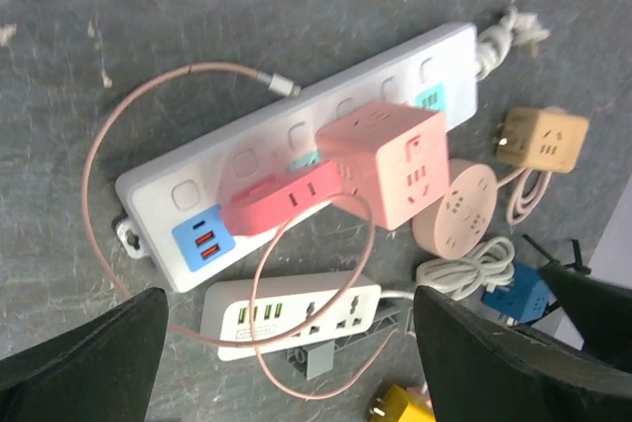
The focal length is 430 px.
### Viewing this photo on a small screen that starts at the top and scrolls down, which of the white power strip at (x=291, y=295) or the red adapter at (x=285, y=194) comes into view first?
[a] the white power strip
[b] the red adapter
b

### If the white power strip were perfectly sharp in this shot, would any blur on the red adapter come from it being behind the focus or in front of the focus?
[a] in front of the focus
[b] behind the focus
a

